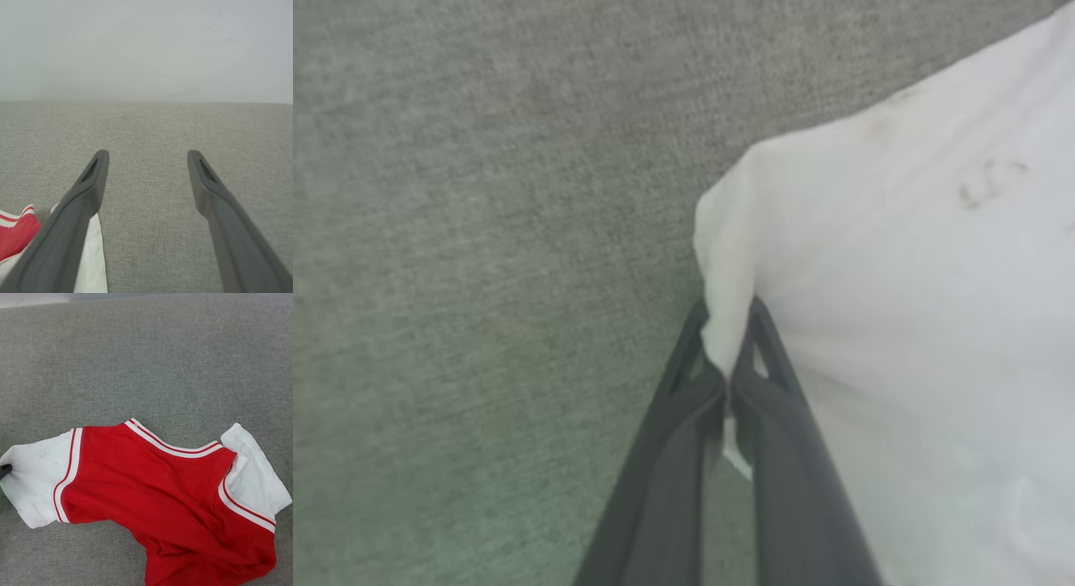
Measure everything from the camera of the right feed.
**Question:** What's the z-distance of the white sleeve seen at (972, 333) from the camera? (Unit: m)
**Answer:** From where the picture was taken, the white sleeve seen at (972, 333) is about 0.100 m away.

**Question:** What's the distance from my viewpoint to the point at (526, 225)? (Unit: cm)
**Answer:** The camera sees the point at (526, 225) at a depth of 9.5 cm.

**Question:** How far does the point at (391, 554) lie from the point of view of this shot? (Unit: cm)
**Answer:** From the lens, the point at (391, 554) is about 10.4 cm away.

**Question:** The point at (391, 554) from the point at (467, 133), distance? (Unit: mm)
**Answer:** Measured point to point, the point at (391, 554) and the point at (467, 133) are 81 mm apart.

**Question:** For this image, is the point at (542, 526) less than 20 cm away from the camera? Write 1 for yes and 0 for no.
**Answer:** 1

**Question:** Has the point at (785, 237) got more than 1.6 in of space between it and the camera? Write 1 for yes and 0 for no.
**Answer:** 1

